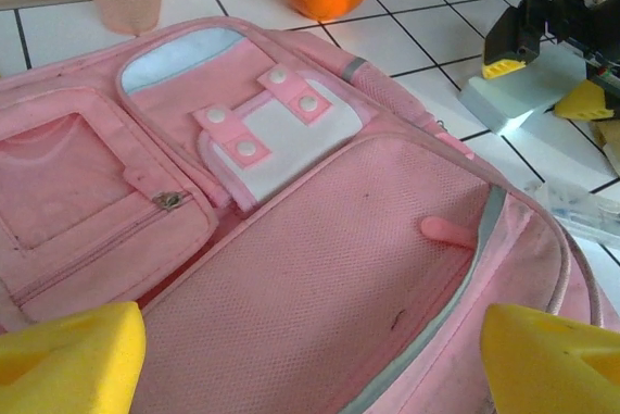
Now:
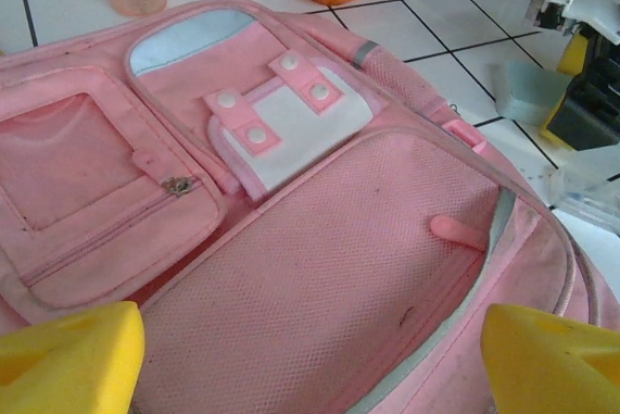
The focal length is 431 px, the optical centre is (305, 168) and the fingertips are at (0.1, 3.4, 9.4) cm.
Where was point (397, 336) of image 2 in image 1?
[388, 340]
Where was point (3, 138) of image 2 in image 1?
out of view
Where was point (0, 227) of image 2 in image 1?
out of view
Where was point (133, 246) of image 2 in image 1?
[123, 261]
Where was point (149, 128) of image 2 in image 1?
[140, 145]
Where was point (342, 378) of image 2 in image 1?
[333, 383]
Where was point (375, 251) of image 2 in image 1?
[365, 256]
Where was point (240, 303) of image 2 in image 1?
[229, 313]
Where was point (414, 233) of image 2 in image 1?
[404, 235]
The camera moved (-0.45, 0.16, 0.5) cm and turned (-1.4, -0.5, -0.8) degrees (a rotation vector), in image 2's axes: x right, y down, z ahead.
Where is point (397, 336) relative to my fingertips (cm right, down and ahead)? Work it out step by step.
Same point in image 1: (388, 340)
Lens distortion: small
Corrected for the turn = (388, 340) rotated by (1.4, 0.5, 0.8) degrees = (389, 329)
Shift in x = 389 - 397 = -8 px, too small to triangulate
Depth ≈ 19.9 cm
Right of the camera = (x - centre x) × depth / focal length = (397 - 305) × 19.9 / 431 = 4.2 cm
Down from the camera = (y - centre y) × depth / focal length = (336 - 168) × 19.9 / 431 = 7.8 cm
From the fingertips = (right, down, depth) - fingertips = (4.2, 7.8, 19.9) - (0.1, 3.4, 9.4) = (4.1, 4.4, 10.5) cm
Would the fingertips close on that exact spot? no
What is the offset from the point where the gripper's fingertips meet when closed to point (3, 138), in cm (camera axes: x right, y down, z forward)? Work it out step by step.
Same point in image 1: out of view, so can't triangulate
Depth ≈ 23.8 cm
Right of the camera ≈ -16.9 cm
Down from the camera ≈ -1.7 cm
From the fingertips = (right, down, depth) - fingertips = (-16.9, -1.7, 23.8) - (0.1, 3.4, 9.4) = (-17.0, -5.1, 14.4) cm
Would the fingertips close on that exact spot? no
